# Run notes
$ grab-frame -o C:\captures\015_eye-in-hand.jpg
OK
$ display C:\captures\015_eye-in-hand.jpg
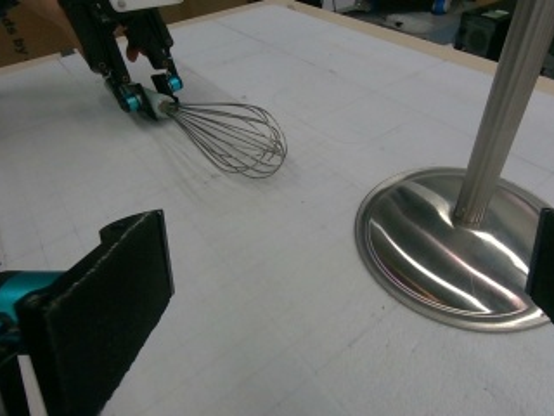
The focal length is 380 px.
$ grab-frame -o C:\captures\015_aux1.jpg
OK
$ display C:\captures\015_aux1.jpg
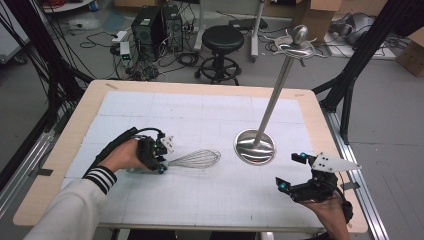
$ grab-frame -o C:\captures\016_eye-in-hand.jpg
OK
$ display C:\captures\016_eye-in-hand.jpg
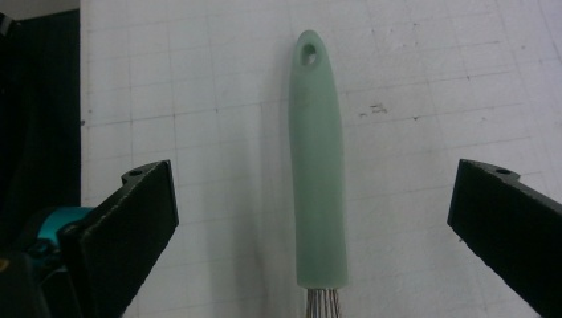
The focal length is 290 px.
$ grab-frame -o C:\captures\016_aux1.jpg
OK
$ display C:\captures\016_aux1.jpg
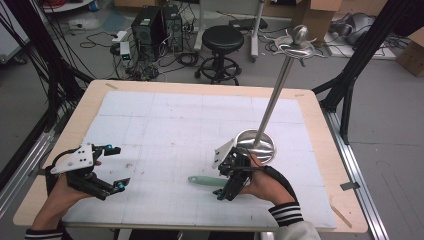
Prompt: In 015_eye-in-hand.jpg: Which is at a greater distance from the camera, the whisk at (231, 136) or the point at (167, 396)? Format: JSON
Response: {"result": "whisk at (231, 136)"}

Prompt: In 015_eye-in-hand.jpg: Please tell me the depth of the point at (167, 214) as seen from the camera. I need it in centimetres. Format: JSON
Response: {"result_cm": 29.6}

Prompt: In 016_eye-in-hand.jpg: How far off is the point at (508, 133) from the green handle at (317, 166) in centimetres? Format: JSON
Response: {"result_cm": 11.3}

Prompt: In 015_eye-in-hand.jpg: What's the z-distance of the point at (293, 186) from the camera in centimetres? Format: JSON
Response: {"result_cm": 30.4}

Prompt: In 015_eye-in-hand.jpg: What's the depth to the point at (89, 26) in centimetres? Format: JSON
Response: {"result_cm": 34.3}

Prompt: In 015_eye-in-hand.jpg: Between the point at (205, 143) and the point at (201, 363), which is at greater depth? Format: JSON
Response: {"result": "point at (205, 143)"}

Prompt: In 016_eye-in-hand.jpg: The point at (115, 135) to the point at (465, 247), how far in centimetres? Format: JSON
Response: {"result_cm": 19.1}

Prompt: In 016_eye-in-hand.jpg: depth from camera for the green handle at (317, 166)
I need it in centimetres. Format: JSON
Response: {"result_cm": 12.8}

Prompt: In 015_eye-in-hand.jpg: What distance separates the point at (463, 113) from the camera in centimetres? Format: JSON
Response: {"result_cm": 36.2}

